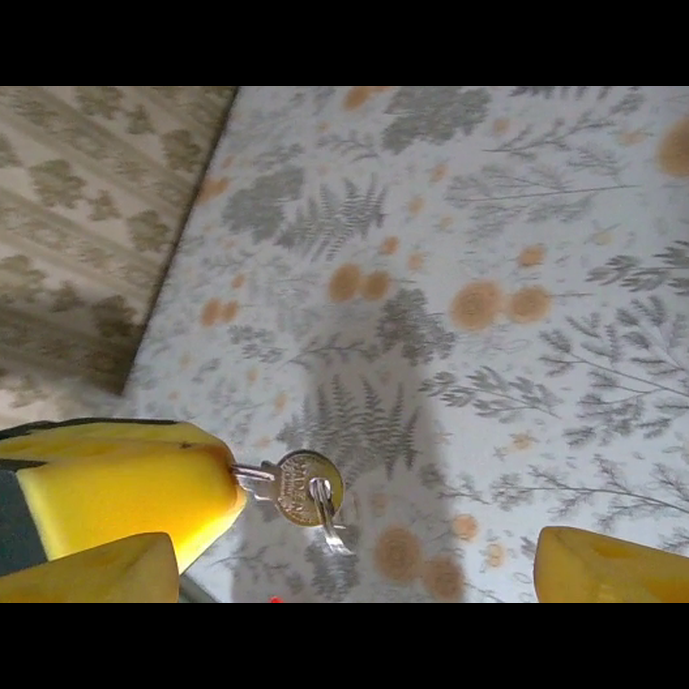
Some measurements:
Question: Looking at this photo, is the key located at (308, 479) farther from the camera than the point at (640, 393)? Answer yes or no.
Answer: no

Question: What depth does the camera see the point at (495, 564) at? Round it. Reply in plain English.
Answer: Its depth is about 0.32 m.

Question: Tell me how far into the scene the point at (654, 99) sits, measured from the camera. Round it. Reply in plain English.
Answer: Maybe 0.35 m.

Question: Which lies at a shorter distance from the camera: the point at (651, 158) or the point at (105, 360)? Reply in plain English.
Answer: It looks like the point at (651, 158) is nearer.

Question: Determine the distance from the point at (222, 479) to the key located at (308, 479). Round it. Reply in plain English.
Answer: Close to 0.02 m.

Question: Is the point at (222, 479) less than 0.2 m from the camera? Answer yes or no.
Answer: yes

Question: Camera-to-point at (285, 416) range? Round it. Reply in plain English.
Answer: Its depth is about 0.49 m.

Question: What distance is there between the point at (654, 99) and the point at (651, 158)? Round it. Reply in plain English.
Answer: Roughly 0.05 m in a straight line.

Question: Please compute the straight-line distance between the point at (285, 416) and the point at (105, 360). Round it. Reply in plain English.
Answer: I'd say 0.42 m.

